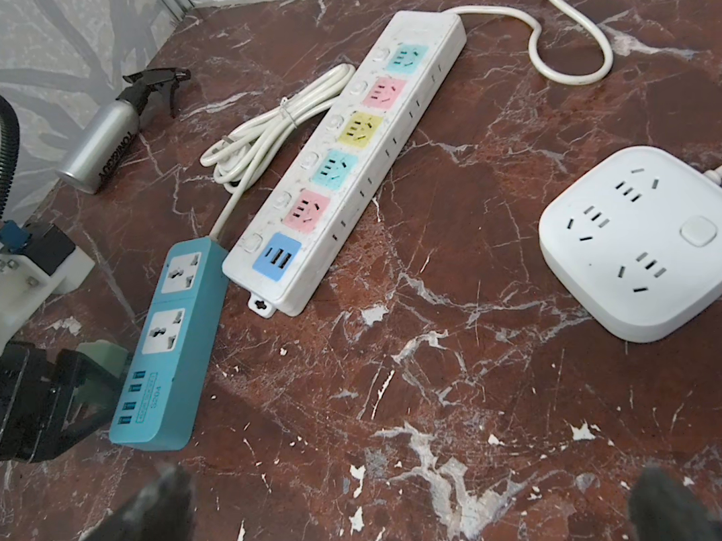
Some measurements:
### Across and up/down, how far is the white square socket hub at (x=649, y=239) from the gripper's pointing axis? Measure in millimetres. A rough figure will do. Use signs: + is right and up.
145, -38

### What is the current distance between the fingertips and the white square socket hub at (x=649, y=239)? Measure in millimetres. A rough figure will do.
227

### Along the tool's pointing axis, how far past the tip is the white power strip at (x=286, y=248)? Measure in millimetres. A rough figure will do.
259

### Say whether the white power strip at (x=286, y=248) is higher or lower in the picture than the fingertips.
higher

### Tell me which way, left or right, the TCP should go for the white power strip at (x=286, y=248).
left

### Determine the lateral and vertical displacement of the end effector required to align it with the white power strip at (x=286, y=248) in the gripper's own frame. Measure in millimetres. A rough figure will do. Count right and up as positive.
-92, -91

